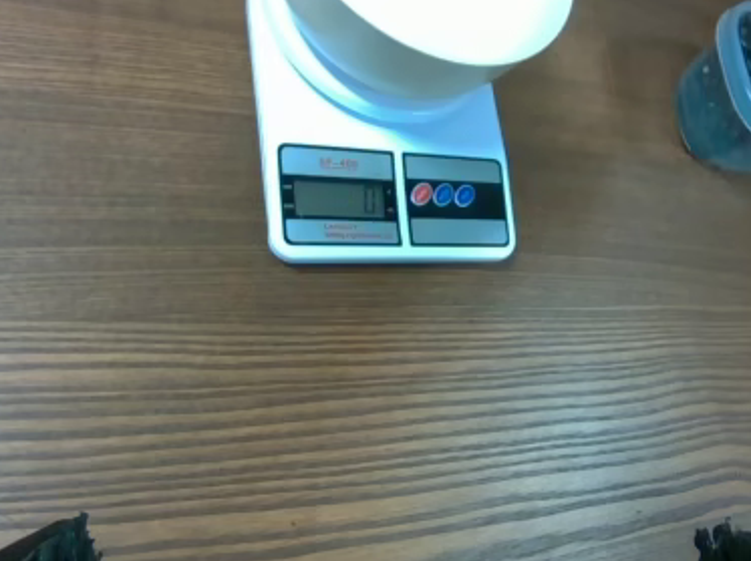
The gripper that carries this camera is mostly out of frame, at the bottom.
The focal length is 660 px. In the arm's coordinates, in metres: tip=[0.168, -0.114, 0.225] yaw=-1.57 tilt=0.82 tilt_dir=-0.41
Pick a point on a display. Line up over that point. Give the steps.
Display: pixel (329, 198)
Where the gripper would land: (205, 528)
Error right in the image: about 0.045 m
Error up in the image: about 0.172 m
Image right, in the arm's axes = (cos(yaw), sin(yaw)) = (cos(-1.57), sin(-1.57)) = (0.001, -1.000)
Image up, in the arm's axes = (-sin(yaw), cos(yaw)) = (1.000, 0.001)
Move = error right * image right + error up * image up = 0.045 * (0.001, -1.000) + 0.172 * (1.000, 0.001) = (0.172, -0.045) m
Goal = tip + move = (0.168, -0.114) + (0.172, -0.045) = (0.340, -0.159) m
Distance to move = sqrt(0.172^2 + (-0.045)^2) = 0.178 m
Already lined up (within 0.02 m)? 0.178 >= 0.02, so no
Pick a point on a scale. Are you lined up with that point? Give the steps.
Scale: pixel (383, 165)
Where the gripper would land: (205, 528)
Error right in the image: about 0.075 m
Error up in the image: about 0.197 m
Image right, in the arm's axes = (cos(yaw), sin(yaw)) = (cos(-1.57), sin(-1.57)) = (0.001, -1.000)
Image up, in the arm's axes = (-sin(yaw), cos(yaw)) = (1.000, 0.001)
Move = error right * image right + error up * image up = 0.075 * (0.001, -1.000) + 0.197 * (1.000, 0.001) = (0.197, -0.075) m
Goal = tip + move = (0.168, -0.114) + (0.197, -0.075) = (0.365, -0.189) m
Distance to move = sqrt(0.197^2 + (-0.075)^2) = 0.211 m
Lined up (within 0.02 m)? 0.211 >= 0.02, so no
